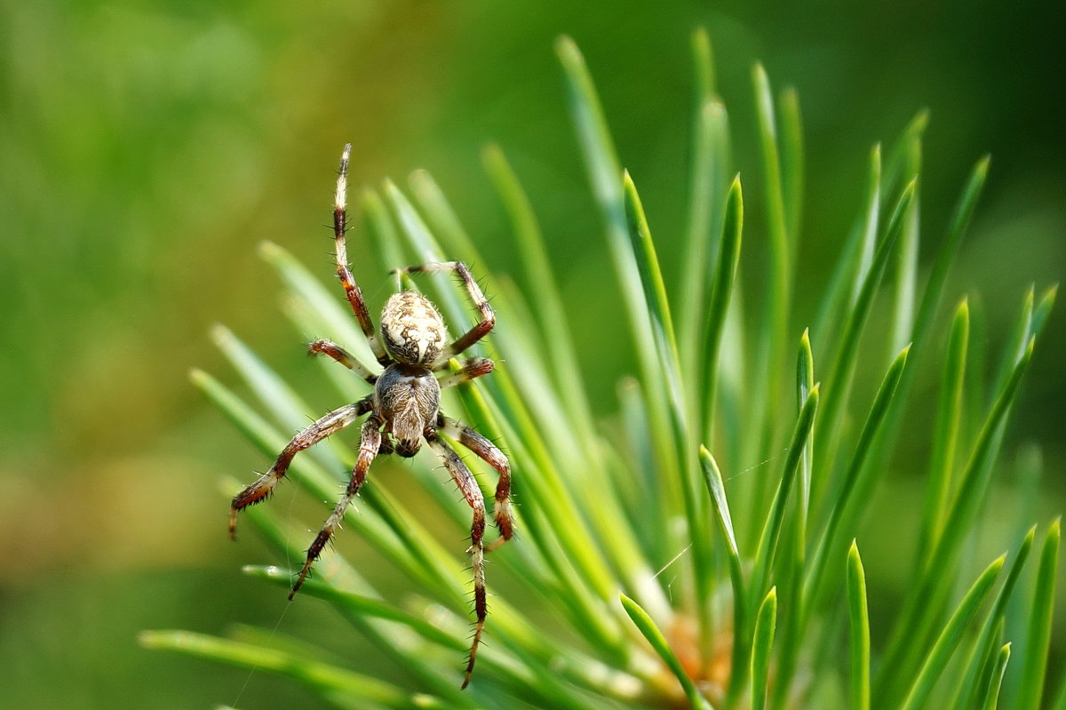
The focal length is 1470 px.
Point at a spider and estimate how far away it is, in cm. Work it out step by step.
Position in the image: (400, 404)
Edge pixels: (348, 144), (464, 686)
Span in pixels = sqrt((464 - 348)^2 + (686 - 144)^2) = 554 px
Actual span: about 2.5 cm
Distance = focal length * actual span / span in pixels = 1470 * 2.5 / 554 = 6.6 cm
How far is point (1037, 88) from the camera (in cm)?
7.8
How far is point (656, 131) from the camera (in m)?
0.08
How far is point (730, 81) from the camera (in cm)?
8.1
